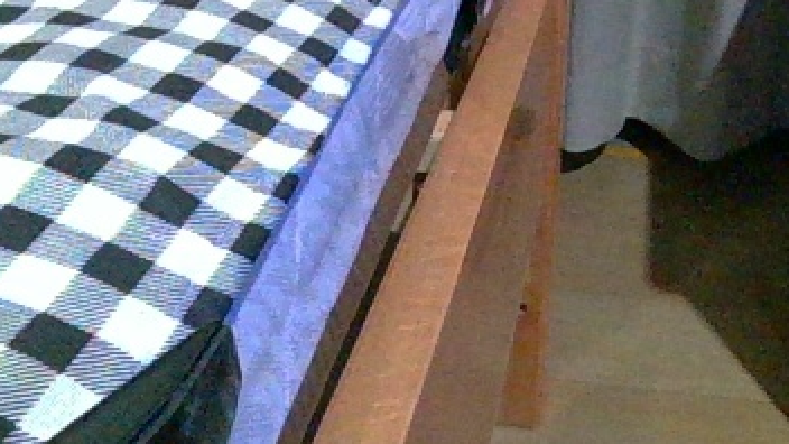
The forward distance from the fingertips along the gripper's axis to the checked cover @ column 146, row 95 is 0.101 metres.
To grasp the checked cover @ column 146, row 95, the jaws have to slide left.
